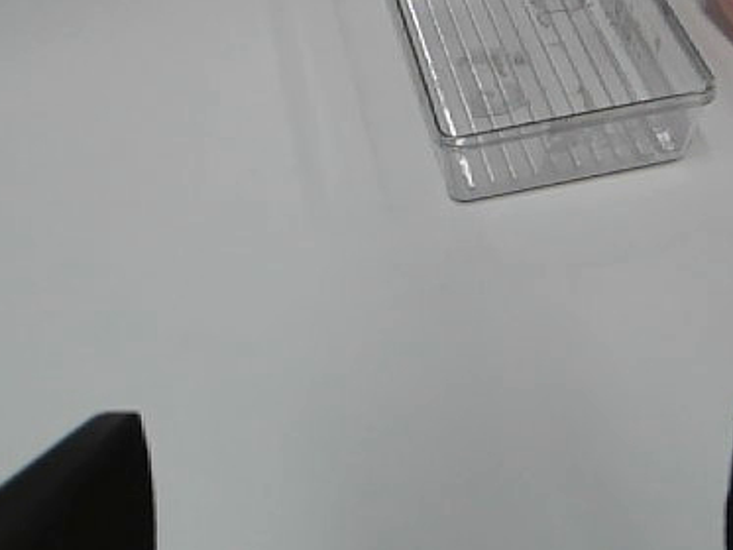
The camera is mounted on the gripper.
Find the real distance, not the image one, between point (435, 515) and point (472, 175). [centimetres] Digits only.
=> 16.7
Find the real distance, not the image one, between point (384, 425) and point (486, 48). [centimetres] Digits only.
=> 24.1
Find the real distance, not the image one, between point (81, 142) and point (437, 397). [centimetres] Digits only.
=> 24.0
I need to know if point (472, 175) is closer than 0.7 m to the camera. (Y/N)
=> Y
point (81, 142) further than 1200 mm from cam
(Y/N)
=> N
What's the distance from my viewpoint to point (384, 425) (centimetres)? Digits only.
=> 39.9
